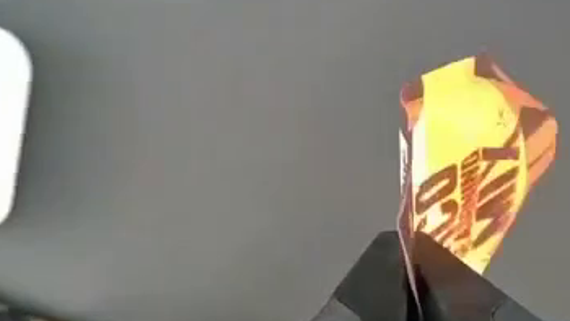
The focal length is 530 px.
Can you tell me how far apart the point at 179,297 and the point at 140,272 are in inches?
1.09

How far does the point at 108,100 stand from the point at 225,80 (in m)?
0.070

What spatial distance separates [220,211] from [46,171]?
10.7 centimetres

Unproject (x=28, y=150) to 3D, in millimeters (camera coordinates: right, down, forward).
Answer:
(-149, -6, 329)

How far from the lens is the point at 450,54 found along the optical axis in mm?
274

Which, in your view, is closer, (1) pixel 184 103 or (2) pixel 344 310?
(2) pixel 344 310

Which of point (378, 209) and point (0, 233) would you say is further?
point (0, 233)

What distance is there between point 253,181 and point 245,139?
25 millimetres

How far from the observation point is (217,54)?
299mm

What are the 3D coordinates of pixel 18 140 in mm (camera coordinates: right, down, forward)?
(-152, -11, 324)

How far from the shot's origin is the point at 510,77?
26.8cm

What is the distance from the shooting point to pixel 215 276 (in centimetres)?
32.1

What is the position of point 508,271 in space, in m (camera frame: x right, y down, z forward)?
(0.128, 0.063, 0.287)

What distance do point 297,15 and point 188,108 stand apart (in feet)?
0.264

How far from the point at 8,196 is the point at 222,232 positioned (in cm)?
12.8

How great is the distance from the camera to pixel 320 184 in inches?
11.81

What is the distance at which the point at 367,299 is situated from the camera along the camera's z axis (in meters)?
0.073

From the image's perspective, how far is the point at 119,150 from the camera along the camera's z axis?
0.319 meters

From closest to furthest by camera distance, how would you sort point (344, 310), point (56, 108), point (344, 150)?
point (344, 310)
point (344, 150)
point (56, 108)

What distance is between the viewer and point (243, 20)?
0.293 m

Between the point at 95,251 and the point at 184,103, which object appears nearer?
the point at 184,103

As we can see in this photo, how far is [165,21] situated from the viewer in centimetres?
30.1

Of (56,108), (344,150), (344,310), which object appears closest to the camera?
(344,310)
